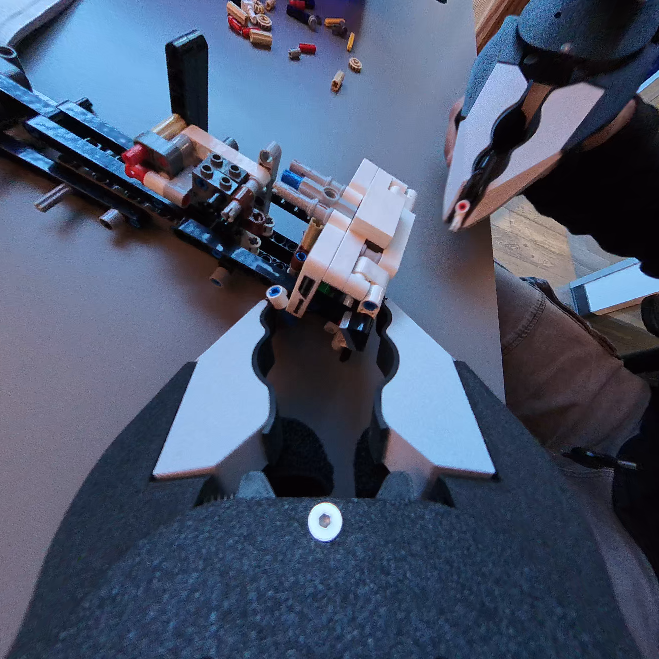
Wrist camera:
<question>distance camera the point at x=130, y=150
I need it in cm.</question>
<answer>10 cm</answer>
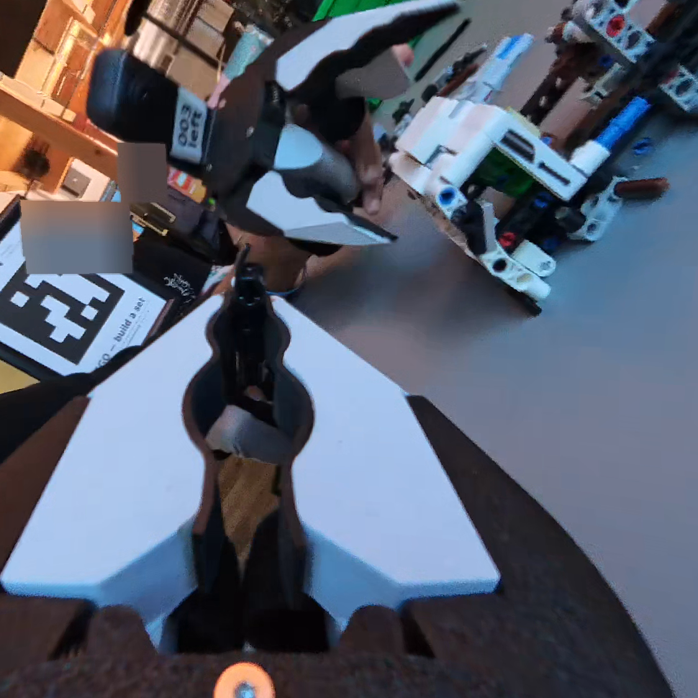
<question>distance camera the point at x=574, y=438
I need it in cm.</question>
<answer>16 cm</answer>
